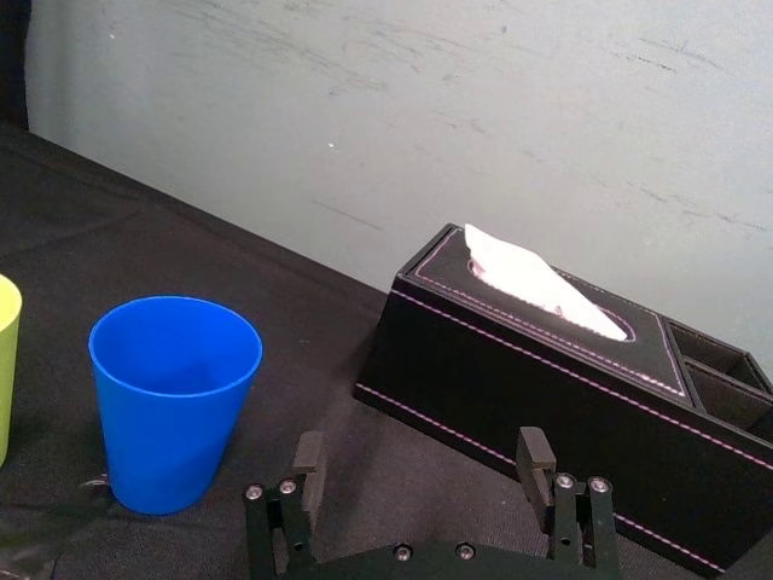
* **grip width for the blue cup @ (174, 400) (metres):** 0.06
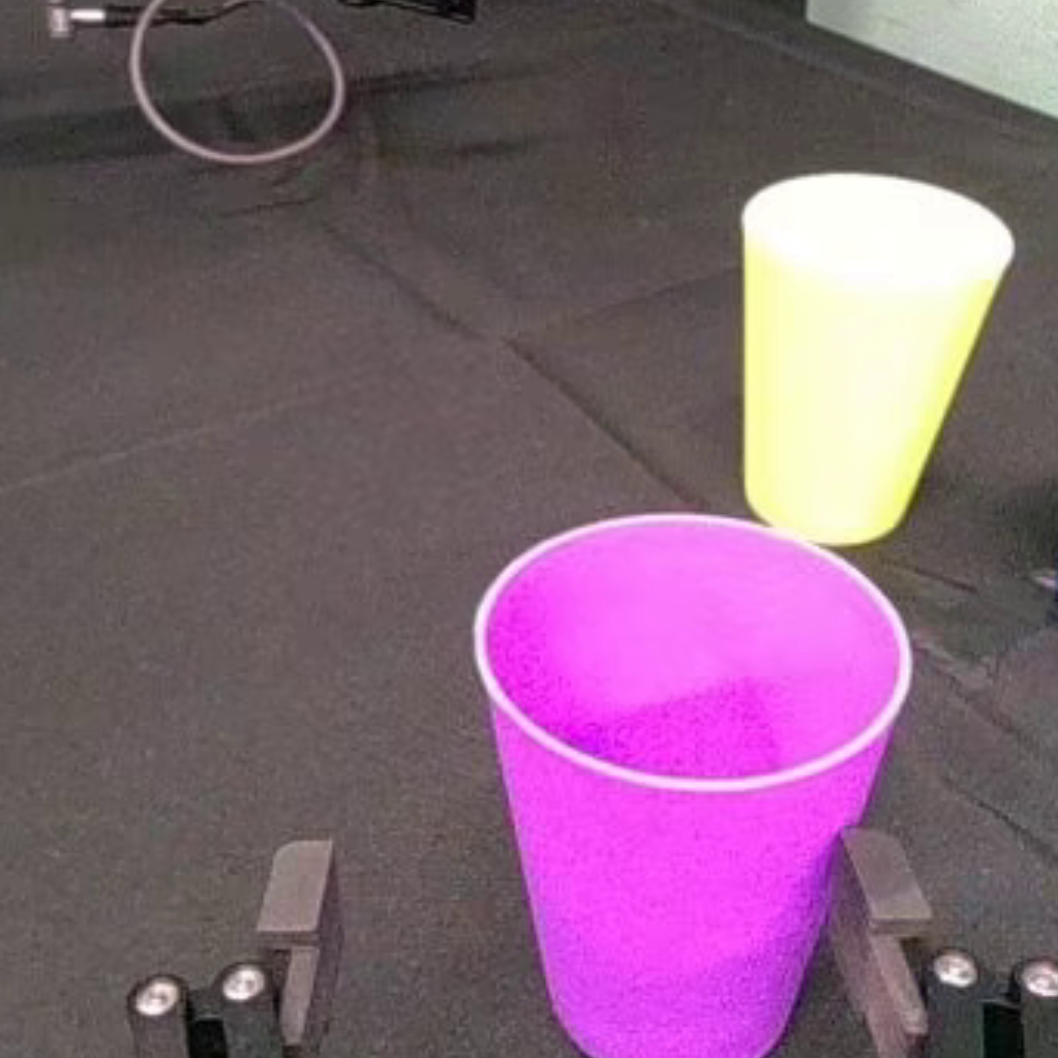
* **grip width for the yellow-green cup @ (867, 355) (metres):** 0.05
